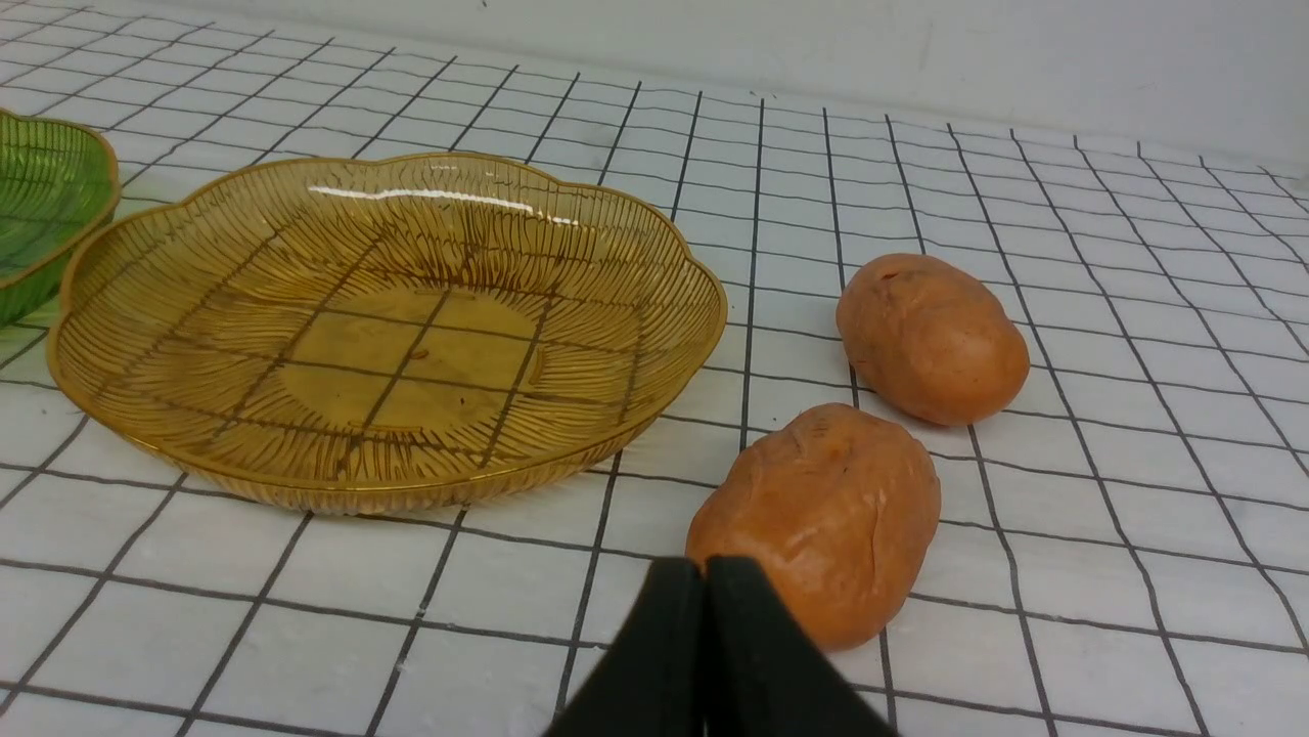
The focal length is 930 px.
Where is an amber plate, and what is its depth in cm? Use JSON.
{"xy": [124, 255], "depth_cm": 37.8}
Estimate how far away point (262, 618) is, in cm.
28.0
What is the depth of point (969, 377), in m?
0.359
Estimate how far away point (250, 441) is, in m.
0.340
